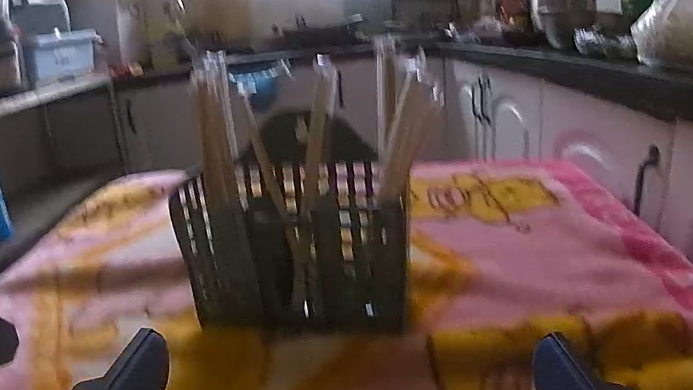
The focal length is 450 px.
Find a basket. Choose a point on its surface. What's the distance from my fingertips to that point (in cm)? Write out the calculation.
Where the fingertips would meet: at (356, 336), depth ~ 12.9 cm
Basket: at (238, 256), depth ~ 32.9 cm
Ahead = object depth - fingertip depth = 32.9 - 12.9 = 20.0 cm
Right of the fingertips ~ -8.6 cm
Down from the fingertips ~ -0.3 cm
Total distance = sqrt(ahead**2 + right**2 + down**2) = sqrt(20.0**2 + (-8.6)**2 + (-0.3)**2) = 21.8 cm
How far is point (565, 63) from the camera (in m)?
0.64
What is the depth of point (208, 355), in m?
0.32
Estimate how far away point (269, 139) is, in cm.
36.7
